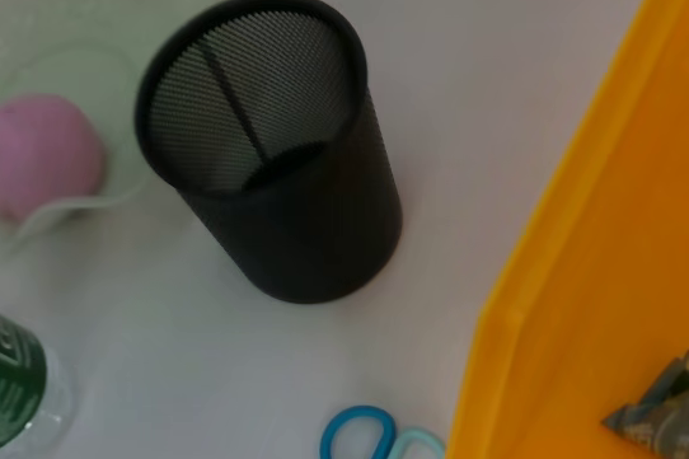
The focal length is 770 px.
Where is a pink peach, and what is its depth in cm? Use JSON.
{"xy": [32, 155], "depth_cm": 35.2}
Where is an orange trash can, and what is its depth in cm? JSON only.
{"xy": [587, 310], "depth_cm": 29.9}
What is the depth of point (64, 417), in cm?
34.6
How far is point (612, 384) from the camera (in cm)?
29.1
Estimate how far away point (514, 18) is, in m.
0.368
